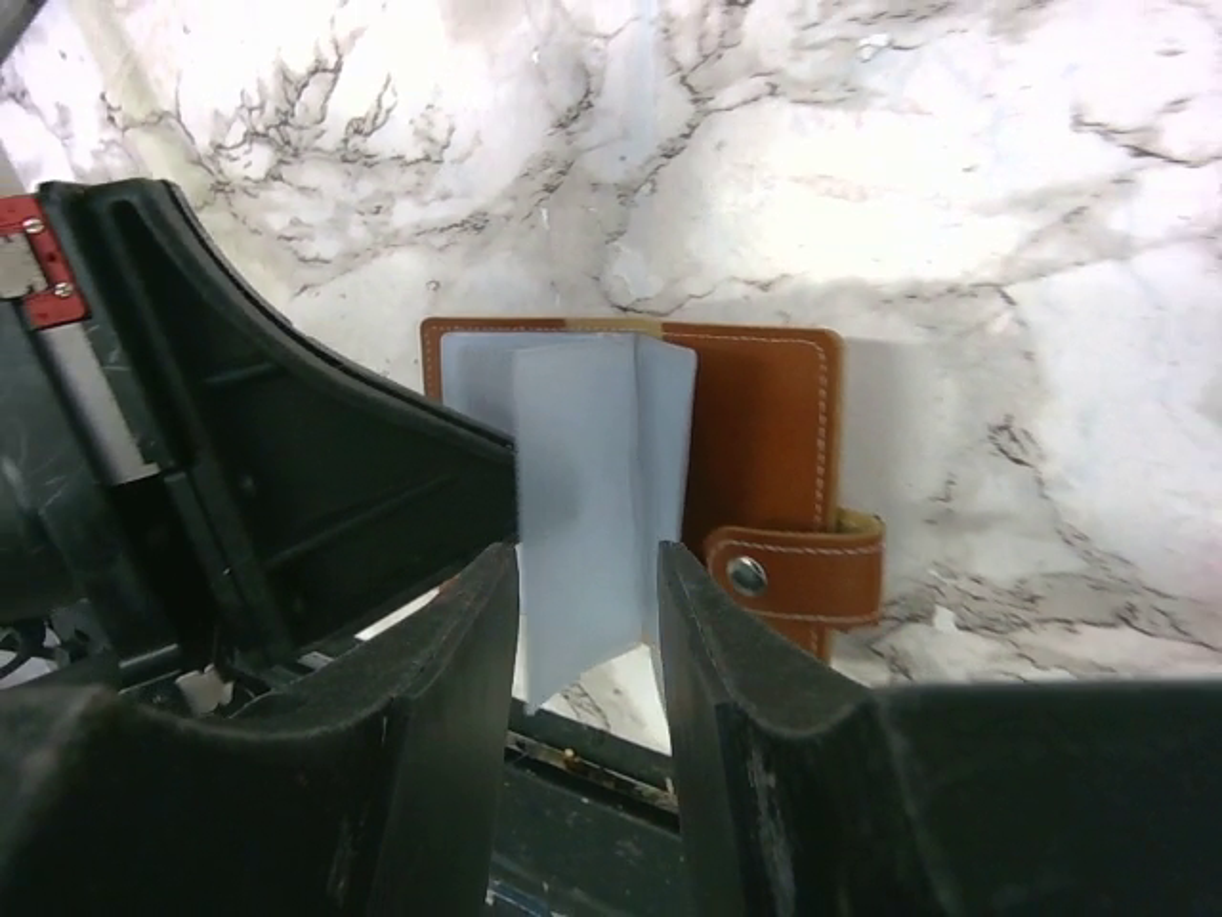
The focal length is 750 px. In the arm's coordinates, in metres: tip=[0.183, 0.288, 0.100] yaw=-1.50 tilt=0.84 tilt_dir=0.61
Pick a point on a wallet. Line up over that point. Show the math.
Wallet: at (766, 524)
Where the gripper would land: (677, 514)
Offset right in the picture ≈ 0.021 m
Offset up in the picture ≈ -0.001 m
Picture right, in the arm's axes = (cos(yaw), sin(yaw)) = (cos(-1.50), sin(-1.50)) = (0.071, -0.997)
Picture up, in the arm's axes = (-sin(yaw), cos(yaw)) = (0.997, 0.071)
Move = offset right × picture right + offset up × picture up = 0.021 × (0.071, -0.997) + (-0.001) × (0.997, 0.071) = (0.000, -0.021) m
New position = tip + move = (0.183, 0.288) + (0.000, -0.021) = (0.183, 0.267) m
Distance to move = √(0.000² + (-0.021)²) = 0.021 m
Lined up already (within 0.02 m)? 0.021 ≥ 0.02, so no
